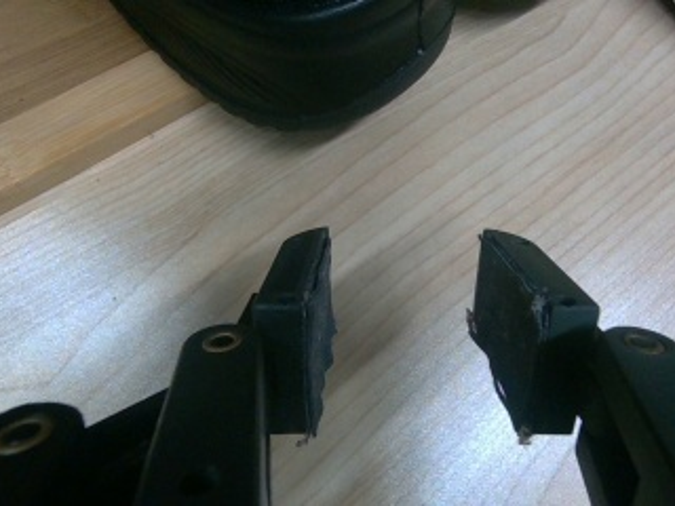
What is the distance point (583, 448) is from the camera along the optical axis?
0.07 meters

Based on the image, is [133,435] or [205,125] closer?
[133,435]

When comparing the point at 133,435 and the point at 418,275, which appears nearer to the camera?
the point at 133,435

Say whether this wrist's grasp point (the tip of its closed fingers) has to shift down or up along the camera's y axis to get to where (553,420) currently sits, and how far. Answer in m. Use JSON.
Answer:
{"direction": "down", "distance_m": 0.022}

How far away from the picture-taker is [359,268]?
145 millimetres

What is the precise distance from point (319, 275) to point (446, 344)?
68 millimetres

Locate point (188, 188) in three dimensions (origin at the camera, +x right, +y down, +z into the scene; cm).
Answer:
(-4.7, -2.1, 14.9)

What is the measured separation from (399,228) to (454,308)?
3.1 cm

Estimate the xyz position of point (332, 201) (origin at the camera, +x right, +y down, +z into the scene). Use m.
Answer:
(-0.001, -0.017, 0.150)

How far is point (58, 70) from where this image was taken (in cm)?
15.1

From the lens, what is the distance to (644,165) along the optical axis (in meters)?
0.16

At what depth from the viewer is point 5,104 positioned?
0.15 metres

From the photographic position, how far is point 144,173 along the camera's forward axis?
14.9 cm

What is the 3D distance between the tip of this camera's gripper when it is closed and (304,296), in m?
0.04

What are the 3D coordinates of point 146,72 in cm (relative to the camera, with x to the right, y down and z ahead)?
(-6.0, -5.7, 14.7)

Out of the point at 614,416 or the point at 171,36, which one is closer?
the point at 614,416

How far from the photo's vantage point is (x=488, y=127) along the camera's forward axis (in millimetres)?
161

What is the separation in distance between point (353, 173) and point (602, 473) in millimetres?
112

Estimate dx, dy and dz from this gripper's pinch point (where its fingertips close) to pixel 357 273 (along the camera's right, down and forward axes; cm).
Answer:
(-0.9, -0.1, 3.2)

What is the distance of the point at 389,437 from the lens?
132 mm

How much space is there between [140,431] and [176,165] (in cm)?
10.1

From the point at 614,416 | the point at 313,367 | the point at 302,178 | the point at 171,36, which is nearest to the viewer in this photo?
the point at 614,416

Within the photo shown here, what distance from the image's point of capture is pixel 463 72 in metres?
0.17

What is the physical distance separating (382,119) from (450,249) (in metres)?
0.05

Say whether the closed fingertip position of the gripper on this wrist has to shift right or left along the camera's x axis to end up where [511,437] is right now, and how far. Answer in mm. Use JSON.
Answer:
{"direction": "right", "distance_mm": 36}

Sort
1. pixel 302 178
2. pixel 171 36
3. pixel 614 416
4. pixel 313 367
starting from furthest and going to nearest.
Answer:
1. pixel 302 178
2. pixel 171 36
3. pixel 313 367
4. pixel 614 416

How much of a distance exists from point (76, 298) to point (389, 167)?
0.10 meters
